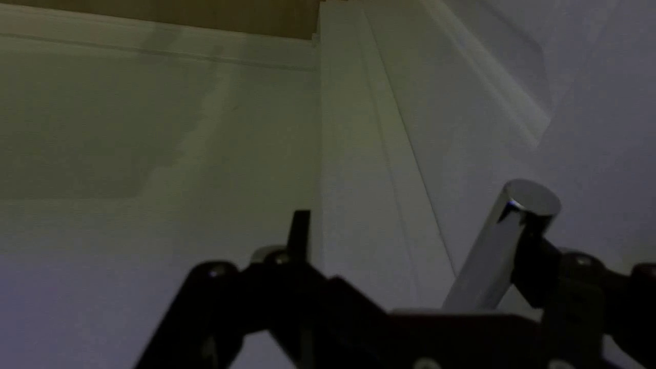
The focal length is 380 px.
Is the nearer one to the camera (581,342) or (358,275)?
(581,342)

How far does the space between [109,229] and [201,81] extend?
1.398ft

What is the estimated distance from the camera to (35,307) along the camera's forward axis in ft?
1.238

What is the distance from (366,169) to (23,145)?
20.51 inches

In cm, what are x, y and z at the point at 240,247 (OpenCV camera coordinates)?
(-11.1, 7.5, 46.1)

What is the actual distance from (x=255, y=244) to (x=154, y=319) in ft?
0.449

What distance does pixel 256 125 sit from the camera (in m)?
0.686

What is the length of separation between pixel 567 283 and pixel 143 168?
57.1 centimetres

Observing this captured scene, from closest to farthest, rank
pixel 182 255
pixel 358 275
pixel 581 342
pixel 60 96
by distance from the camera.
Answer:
pixel 581 342 < pixel 358 275 < pixel 182 255 < pixel 60 96

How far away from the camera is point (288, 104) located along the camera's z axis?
770mm

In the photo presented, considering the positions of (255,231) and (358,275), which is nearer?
(358,275)

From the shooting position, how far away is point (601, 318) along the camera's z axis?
8.7cm

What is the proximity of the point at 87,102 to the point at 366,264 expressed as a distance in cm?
62.3

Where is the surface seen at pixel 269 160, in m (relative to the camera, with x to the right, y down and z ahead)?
(-0.099, -0.041, 0.607)

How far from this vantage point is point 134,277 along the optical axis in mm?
414

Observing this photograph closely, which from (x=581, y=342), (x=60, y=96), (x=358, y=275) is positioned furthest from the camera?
(x=60, y=96)

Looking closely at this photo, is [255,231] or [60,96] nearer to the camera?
[255,231]

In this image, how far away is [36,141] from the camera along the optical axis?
1.870 ft

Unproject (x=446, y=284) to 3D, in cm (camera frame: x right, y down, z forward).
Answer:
(9.2, 7.8, 30.0)

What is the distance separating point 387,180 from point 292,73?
0.585 meters

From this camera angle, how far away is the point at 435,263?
0.315 m

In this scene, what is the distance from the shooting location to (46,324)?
0.366m

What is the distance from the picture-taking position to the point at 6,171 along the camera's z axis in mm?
516
